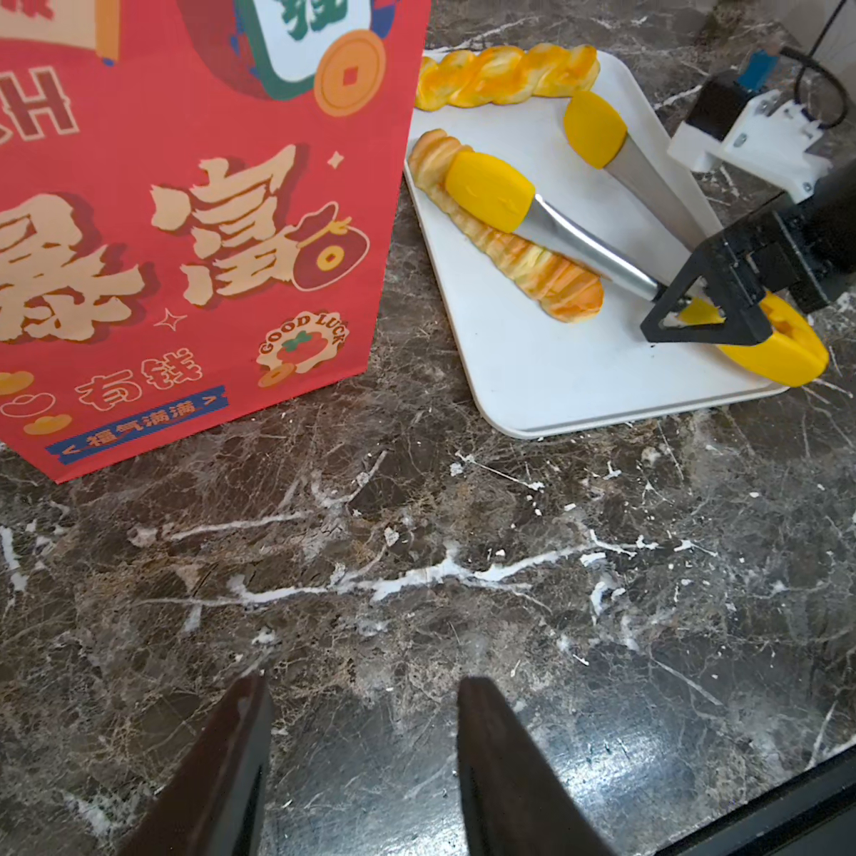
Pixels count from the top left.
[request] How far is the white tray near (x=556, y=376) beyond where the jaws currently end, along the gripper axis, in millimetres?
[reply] I'd say 273 millimetres.
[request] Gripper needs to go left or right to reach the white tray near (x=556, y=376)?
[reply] Right, judging by the image.
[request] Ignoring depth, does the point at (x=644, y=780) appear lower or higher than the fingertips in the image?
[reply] In the image, the point at (x=644, y=780) appears lower than the fingertips.
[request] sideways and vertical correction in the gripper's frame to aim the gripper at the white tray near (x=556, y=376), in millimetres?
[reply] Move the gripper 144 millimetres right and 42 millimetres down.
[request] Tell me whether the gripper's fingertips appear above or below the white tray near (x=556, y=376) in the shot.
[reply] In the shot, the gripper's fingertips are below the white tray near (x=556, y=376).
